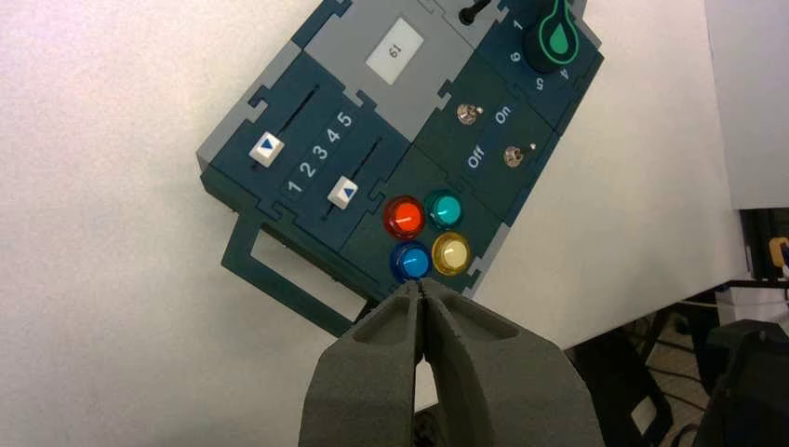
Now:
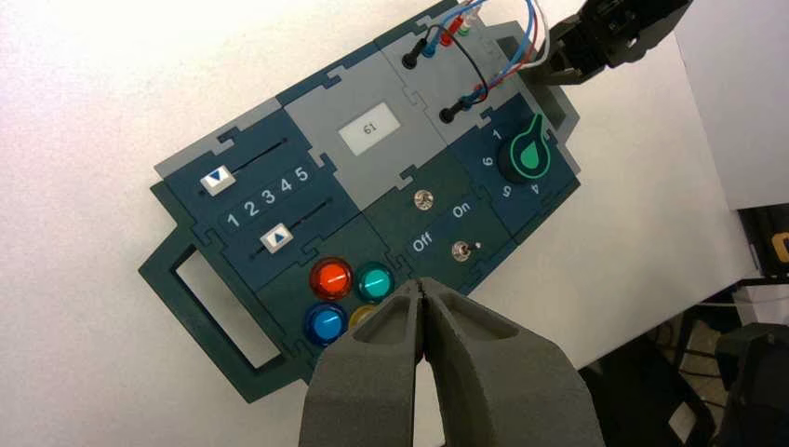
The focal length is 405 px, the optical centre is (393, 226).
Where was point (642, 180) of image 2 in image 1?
[654, 166]
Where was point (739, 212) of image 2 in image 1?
[740, 212]
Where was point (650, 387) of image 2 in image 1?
[618, 379]
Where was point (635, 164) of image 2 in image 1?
[649, 149]
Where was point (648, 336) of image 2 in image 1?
[623, 330]
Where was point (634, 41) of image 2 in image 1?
moved
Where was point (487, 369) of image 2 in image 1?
on the gripper
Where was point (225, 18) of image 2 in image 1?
out of view
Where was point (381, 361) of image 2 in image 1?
on the gripper
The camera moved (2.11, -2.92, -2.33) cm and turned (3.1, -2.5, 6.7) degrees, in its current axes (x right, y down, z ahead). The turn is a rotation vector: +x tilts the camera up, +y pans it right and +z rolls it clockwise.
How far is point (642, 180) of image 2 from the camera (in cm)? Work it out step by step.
Same point in image 1: (654, 166)
Lens distortion: small
Without the rotation = (654, 166) rotated by (-3.1, 2.5, -6.7) degrees = (669, 155)
Parallax in x = 669 − 642 = 27 px
Pixels from centre = 669 − 393 = 276 px
Depth = (focal length × move right − pixels from centre × move ahead) / parallax = (405 × 2.11 − 276 × (-2.33)) / 27 = (854.55 − (-643.08)) / 27 = 1497.63 / 27 = 55.5 cm
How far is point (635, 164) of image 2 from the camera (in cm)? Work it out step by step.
Same point in image 1: (649, 149)
Lens distortion: small
Without the rotation = (649, 149) rotated by (-3.1, 2.5, -6.7) degrees = (662, 139)
Parallax in x = 662 − 635 = 27 px
Pixels from centre = 662 − 393 = 269 px
Depth = (focal length × move right − pixels from centre × move ahead) / parallax = (405 × 2.11 − 269 × (-2.33)) / 27 = (854.55 − (-626.77)) / 27 = 1481.32 / 27 = 54.9 cm
